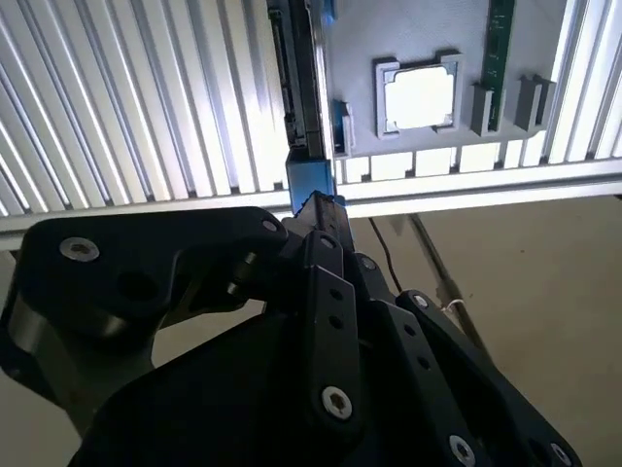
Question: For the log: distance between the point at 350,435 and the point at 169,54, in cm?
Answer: 32.1 cm.

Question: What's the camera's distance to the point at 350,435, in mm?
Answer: 61 mm.

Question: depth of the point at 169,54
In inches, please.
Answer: 12.0 in.

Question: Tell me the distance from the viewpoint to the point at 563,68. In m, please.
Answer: 0.300 m.

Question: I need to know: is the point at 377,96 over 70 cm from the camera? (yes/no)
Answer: No.

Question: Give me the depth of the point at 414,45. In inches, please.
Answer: 11.4 in.

